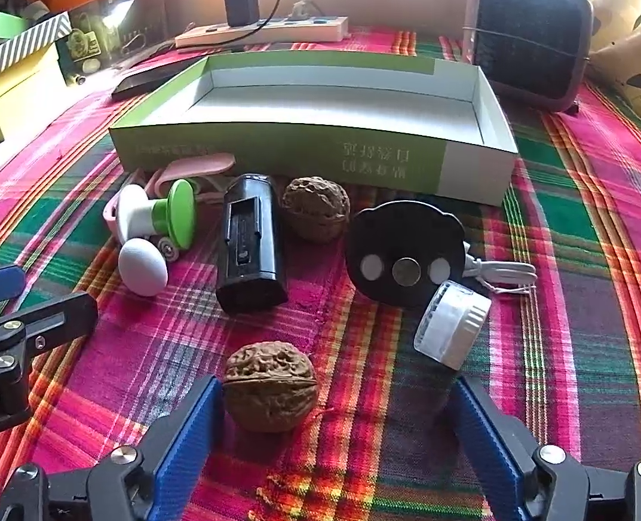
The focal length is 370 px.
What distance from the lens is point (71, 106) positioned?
386 millimetres

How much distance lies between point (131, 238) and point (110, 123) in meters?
0.222

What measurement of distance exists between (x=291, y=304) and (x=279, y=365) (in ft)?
0.139

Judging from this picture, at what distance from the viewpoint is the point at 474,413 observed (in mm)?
90

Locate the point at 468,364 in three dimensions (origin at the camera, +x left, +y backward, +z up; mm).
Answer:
(-54, -124, -38)

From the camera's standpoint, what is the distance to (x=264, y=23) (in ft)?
1.398

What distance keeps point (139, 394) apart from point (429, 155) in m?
0.166

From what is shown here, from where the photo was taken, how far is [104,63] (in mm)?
497

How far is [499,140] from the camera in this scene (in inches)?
7.30

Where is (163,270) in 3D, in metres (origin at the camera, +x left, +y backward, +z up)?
(0.066, -0.145, -0.004)

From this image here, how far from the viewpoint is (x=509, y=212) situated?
180 mm

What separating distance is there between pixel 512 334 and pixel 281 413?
95 mm

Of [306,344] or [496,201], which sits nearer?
[306,344]

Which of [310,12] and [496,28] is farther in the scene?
[310,12]

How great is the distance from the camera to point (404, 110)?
0.847 ft

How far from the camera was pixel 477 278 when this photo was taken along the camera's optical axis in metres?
0.148

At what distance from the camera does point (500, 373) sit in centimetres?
12.0

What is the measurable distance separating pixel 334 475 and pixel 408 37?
21.46 inches

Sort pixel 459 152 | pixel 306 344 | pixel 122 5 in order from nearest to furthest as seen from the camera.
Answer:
pixel 306 344
pixel 459 152
pixel 122 5

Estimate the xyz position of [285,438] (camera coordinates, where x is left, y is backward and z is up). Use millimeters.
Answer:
(12, -109, -58)

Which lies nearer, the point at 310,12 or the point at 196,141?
the point at 196,141

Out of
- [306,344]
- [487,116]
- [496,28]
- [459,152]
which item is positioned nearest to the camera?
[306,344]

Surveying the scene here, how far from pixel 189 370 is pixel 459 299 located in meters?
0.099
